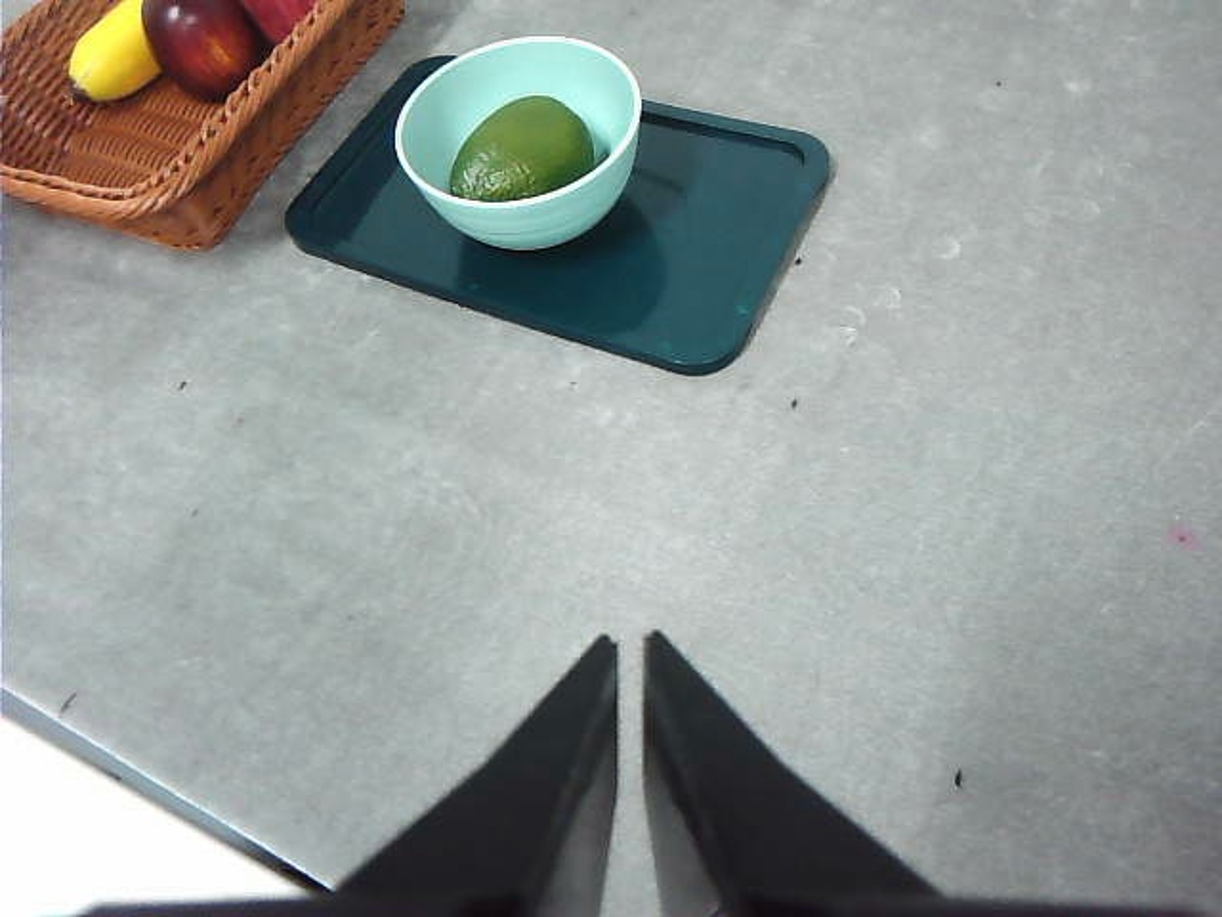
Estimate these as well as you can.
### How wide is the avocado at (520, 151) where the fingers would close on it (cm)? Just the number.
7.0

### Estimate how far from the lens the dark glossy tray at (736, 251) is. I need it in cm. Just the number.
43.2

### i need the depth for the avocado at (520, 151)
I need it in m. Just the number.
0.415

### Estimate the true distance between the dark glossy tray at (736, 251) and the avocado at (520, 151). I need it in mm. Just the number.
116

